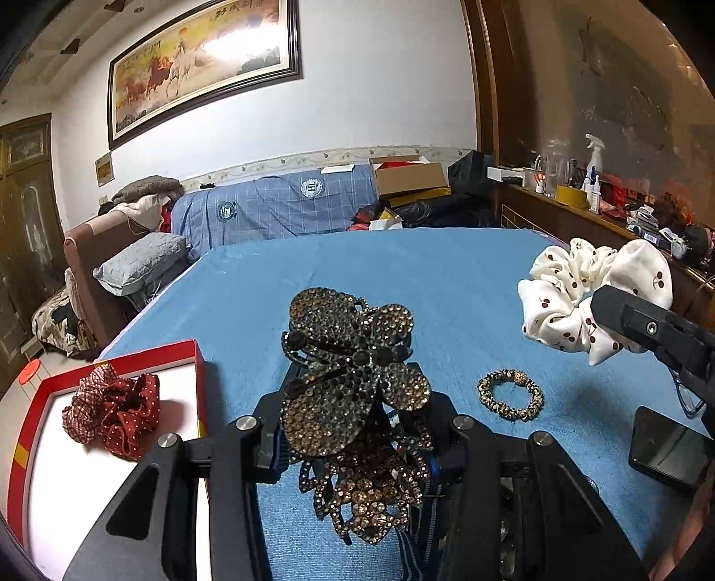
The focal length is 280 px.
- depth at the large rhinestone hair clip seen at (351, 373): 6.9 cm
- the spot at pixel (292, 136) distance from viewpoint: 159.9 cm
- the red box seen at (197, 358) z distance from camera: 23.4 cm
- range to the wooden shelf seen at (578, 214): 55.4 cm
